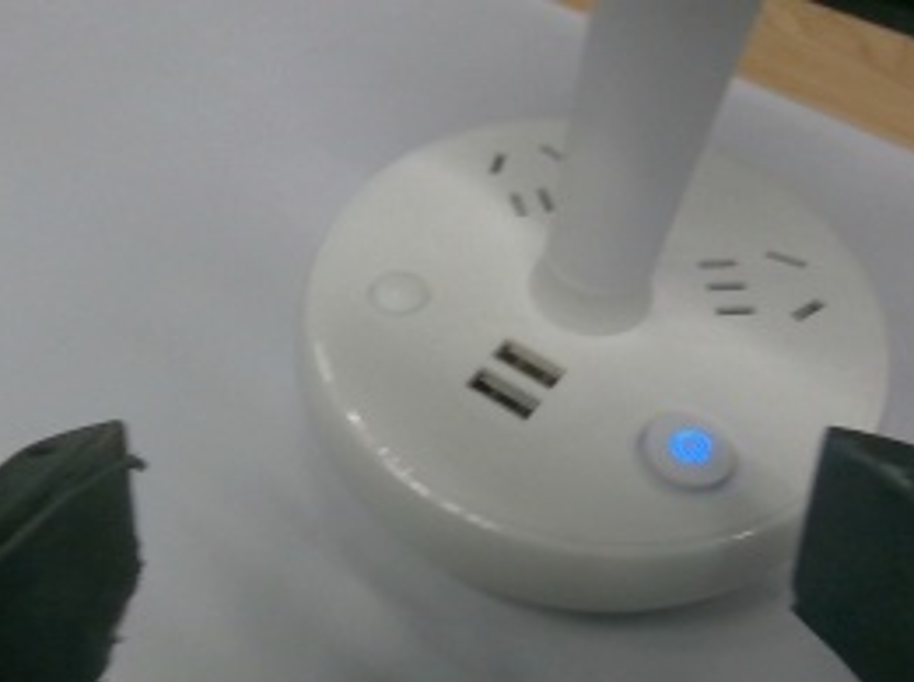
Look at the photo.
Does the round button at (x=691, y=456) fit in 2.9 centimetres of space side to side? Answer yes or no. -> Yes.
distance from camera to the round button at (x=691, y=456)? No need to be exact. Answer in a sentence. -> From where the picture was taken, the round button at (x=691, y=456) is about 13 centimetres away.
